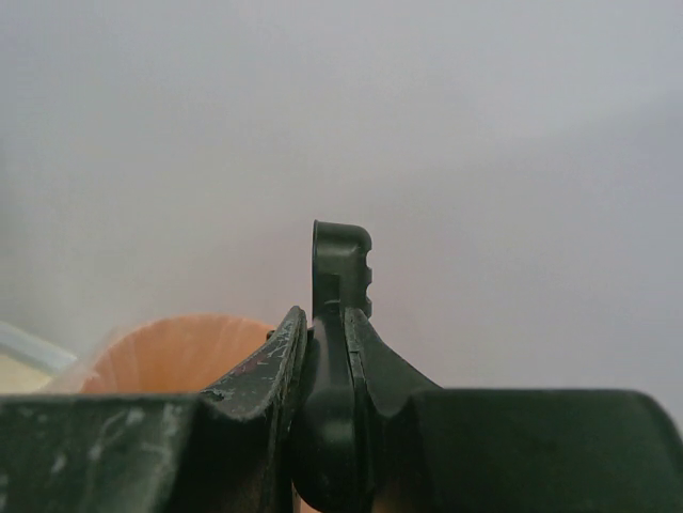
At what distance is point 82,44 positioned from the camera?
42.4cm

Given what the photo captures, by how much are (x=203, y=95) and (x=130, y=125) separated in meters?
0.092

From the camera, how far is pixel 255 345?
43.3cm

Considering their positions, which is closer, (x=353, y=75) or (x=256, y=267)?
(x=353, y=75)

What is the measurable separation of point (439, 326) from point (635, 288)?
20.3 cm

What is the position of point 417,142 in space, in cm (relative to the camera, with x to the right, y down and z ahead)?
(7.5, -11.5, 41.1)

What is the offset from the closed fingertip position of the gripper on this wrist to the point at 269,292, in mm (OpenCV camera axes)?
(-82, 18, 352)

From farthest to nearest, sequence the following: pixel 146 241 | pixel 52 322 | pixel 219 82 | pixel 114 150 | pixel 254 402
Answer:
1. pixel 52 322
2. pixel 146 241
3. pixel 114 150
4. pixel 219 82
5. pixel 254 402

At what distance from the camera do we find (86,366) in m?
0.311

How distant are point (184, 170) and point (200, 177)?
0.77 inches

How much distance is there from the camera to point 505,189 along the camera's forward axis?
41.3 centimetres

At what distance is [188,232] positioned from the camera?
19.19 inches

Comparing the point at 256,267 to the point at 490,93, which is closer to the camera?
the point at 490,93

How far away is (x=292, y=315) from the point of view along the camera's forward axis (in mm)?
135

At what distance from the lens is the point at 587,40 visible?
35.6 cm

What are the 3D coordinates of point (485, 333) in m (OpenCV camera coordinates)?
(0.164, 0.084, 0.475)

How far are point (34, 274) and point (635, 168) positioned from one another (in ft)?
2.309

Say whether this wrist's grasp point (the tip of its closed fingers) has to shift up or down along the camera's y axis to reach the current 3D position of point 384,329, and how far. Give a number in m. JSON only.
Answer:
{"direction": "down", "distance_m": 0.062}

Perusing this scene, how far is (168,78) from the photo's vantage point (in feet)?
1.394

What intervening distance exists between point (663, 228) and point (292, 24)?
403 mm

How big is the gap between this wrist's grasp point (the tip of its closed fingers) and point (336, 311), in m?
0.022

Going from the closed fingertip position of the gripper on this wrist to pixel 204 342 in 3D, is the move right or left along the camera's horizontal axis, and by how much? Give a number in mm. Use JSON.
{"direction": "left", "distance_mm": 130}

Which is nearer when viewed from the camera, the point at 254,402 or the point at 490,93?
the point at 254,402

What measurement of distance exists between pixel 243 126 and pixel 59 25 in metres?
0.211

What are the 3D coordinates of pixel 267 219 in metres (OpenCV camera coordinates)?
(-0.082, -0.045, 0.466)

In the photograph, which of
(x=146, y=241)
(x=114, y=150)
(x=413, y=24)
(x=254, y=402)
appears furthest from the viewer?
(x=146, y=241)

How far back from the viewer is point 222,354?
0.418 metres
